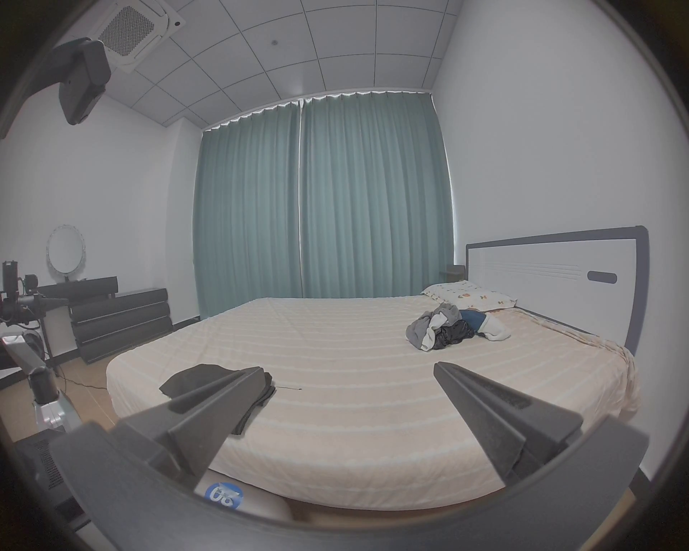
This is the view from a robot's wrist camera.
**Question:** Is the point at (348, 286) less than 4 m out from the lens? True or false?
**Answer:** true

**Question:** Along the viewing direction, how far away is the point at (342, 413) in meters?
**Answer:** 0.37 m

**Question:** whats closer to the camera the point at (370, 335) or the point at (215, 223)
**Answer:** the point at (370, 335)

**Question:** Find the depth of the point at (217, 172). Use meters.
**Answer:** 2.03 m

